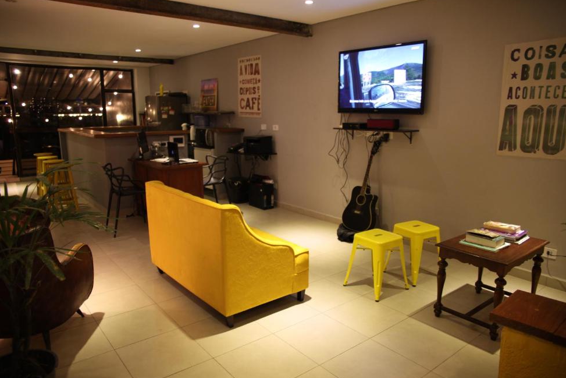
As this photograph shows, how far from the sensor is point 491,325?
9.17 ft

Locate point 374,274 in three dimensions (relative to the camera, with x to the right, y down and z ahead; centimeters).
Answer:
(78, 72, 336)

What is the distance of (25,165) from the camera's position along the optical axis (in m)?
9.47

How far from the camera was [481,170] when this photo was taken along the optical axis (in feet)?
13.0

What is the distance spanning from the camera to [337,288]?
3610mm

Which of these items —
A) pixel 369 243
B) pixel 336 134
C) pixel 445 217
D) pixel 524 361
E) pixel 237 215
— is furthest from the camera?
pixel 336 134

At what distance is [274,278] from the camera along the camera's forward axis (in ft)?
10.1

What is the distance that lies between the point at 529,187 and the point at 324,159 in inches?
106

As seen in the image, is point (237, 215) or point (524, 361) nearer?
point (524, 361)

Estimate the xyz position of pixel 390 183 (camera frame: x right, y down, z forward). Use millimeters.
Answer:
(1307, -64, 4876)

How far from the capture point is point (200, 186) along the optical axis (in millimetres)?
5973

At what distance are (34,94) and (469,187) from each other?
9.75 metres

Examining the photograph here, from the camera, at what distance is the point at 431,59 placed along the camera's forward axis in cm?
427

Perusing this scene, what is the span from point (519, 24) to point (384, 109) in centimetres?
155

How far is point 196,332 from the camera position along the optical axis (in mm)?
2876

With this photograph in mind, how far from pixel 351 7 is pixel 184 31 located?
2.79 metres

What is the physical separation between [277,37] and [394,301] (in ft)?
14.8

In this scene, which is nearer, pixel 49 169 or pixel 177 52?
pixel 49 169

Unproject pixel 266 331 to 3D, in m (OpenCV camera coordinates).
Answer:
(-0.12, 1.03, 2.89)

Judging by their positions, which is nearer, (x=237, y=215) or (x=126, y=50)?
(x=237, y=215)

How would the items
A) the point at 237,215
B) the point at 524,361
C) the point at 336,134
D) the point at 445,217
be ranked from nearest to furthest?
the point at 524,361 → the point at 237,215 → the point at 445,217 → the point at 336,134

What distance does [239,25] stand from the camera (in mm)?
4985

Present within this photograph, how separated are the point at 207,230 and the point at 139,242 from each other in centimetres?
241
